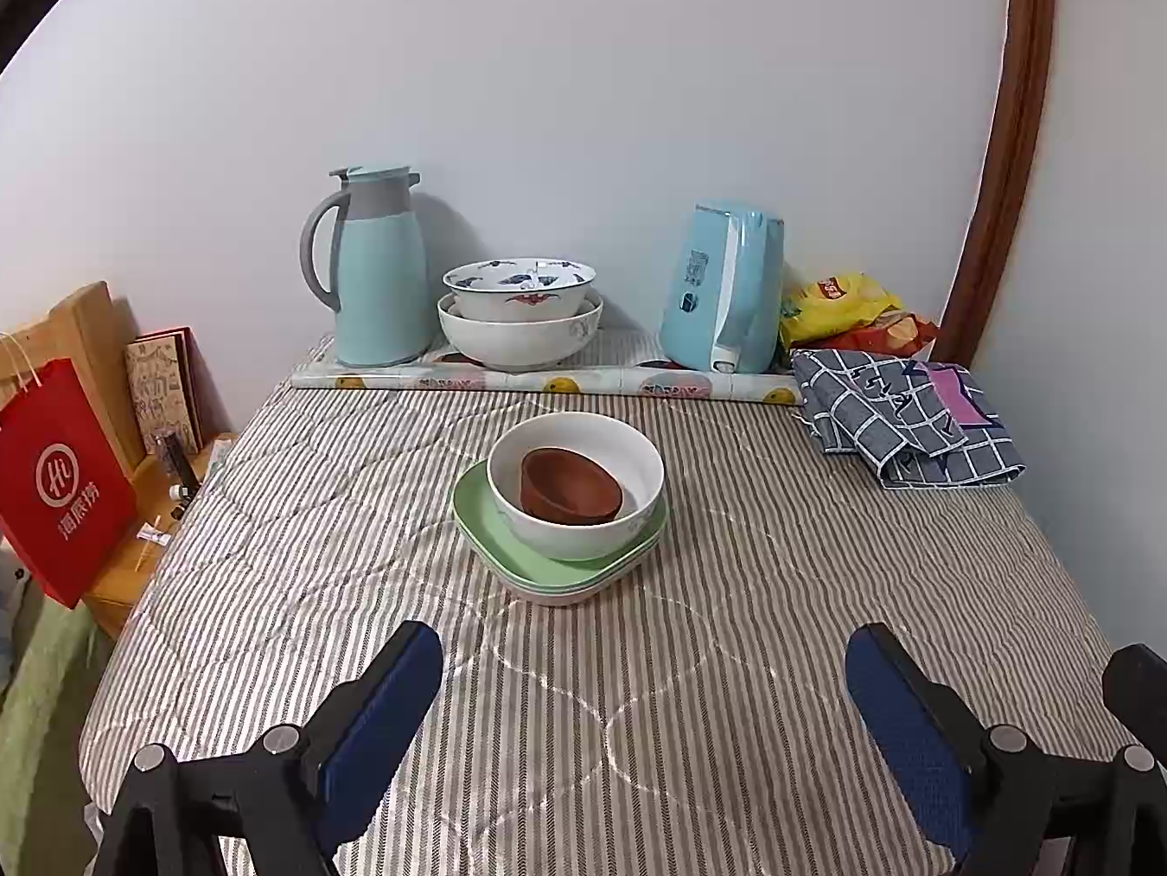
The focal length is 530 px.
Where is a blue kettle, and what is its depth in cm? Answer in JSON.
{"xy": [727, 284], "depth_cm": 55.2}
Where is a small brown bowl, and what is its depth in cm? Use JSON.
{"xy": [564, 486], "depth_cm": 37.3}
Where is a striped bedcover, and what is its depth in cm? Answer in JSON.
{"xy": [650, 759], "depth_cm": 28.1}
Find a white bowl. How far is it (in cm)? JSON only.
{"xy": [611, 444], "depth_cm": 40.3}
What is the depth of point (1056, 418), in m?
0.58
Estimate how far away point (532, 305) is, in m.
0.53
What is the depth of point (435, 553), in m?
0.38
